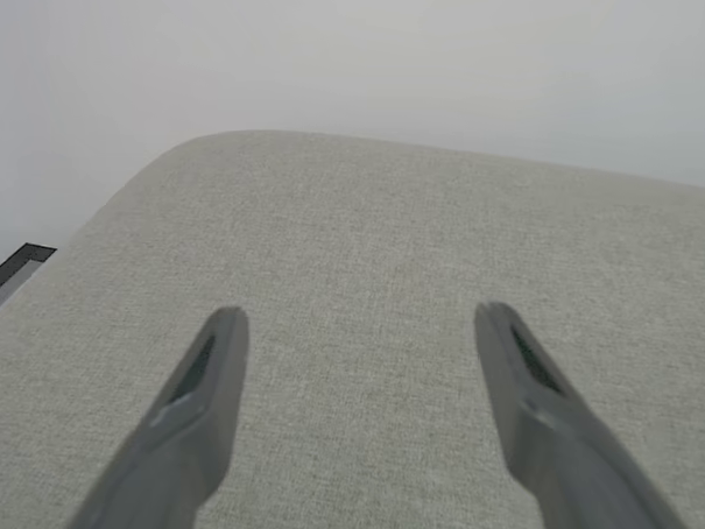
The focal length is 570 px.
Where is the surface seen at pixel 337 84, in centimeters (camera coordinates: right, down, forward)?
(-1.7, -19.2, 59.5)

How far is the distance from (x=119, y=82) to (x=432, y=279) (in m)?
0.514

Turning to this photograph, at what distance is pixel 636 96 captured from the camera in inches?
21.20

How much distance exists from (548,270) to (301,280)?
0.450ft

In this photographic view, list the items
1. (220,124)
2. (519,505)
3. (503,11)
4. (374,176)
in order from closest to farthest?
(519,505)
(374,176)
(503,11)
(220,124)

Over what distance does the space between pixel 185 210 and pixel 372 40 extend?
0.951 feet

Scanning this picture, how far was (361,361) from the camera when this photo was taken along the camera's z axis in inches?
10.45

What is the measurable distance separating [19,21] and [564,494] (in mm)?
756

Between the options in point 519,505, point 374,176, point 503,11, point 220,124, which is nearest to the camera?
point 519,505

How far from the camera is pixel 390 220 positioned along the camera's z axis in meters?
0.358

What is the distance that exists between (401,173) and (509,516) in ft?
0.862

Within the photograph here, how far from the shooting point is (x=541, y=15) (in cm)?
51.0

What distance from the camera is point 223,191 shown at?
1.306 feet

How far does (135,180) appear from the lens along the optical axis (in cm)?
42.5

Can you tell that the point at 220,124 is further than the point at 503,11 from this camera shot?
Yes

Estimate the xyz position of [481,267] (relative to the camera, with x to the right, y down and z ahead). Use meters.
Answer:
(0.072, 0.001, 0.319)

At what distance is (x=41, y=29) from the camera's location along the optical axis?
63.1 centimetres

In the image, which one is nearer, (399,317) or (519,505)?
(519,505)

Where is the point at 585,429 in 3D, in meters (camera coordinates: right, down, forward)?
(0.030, 0.021, 0.074)

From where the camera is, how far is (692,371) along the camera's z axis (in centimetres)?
26.0

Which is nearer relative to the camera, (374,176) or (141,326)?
(141,326)

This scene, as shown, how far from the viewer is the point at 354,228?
1.155 feet

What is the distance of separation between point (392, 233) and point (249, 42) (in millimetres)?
346
